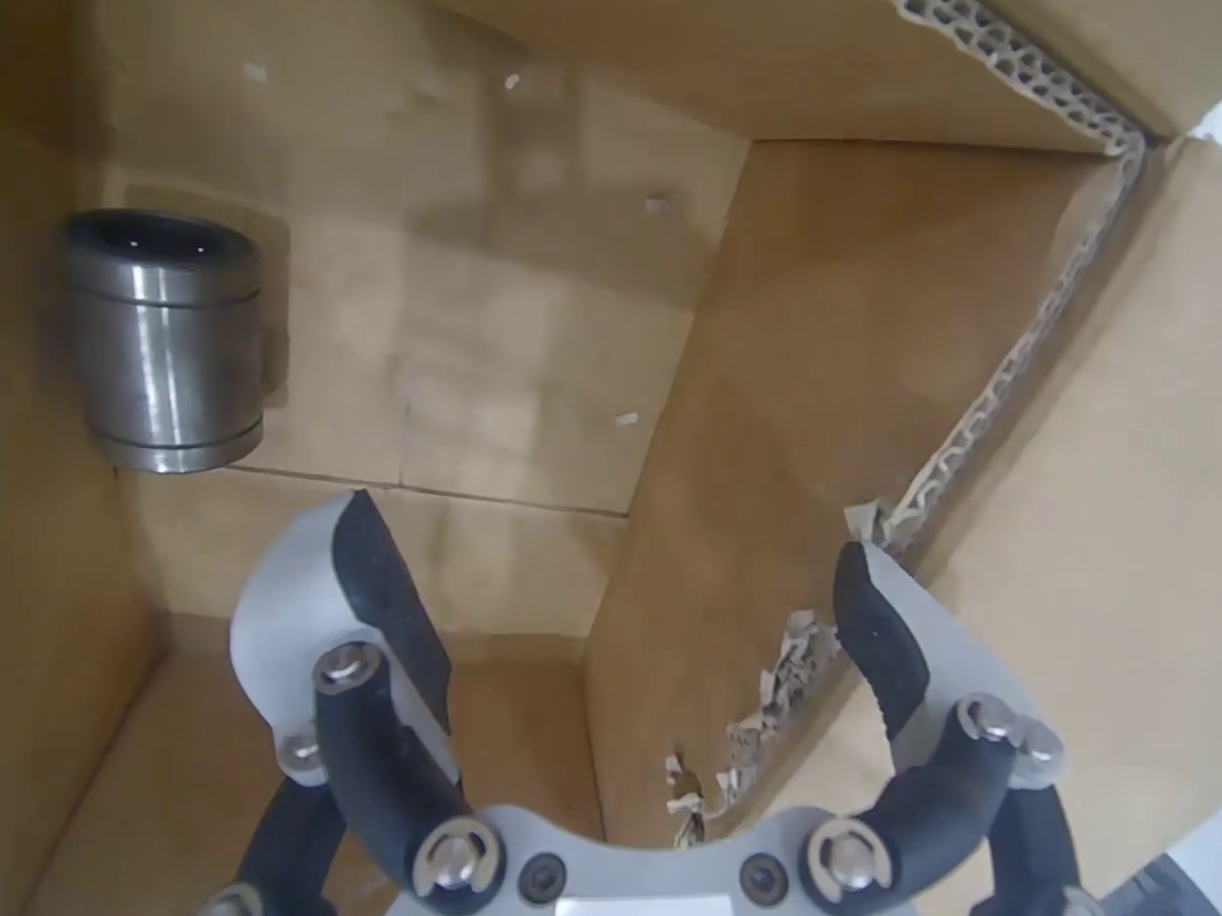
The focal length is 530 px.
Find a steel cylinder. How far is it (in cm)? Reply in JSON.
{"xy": [165, 340], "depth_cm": 14.4}
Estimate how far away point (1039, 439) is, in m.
0.102
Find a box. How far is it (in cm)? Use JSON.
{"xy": [768, 323], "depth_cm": 17.8}
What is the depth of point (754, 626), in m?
0.170
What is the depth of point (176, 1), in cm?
13.4
